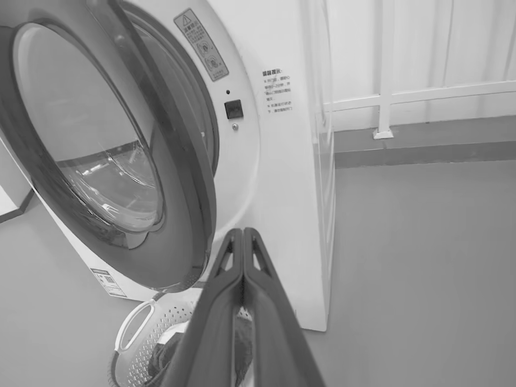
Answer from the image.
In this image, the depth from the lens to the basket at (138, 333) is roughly 46.4 centimetres.
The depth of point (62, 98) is 38.1 centimetres.
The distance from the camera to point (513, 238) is 64.1 centimetres.
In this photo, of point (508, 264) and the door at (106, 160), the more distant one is point (508, 264).
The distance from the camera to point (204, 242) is 26.6 centimetres.
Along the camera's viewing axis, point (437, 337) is 48.7 centimetres out.
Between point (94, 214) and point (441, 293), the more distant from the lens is point (441, 293).
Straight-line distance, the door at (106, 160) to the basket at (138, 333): 32.3 centimetres.
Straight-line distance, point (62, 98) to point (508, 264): 91.3 centimetres.
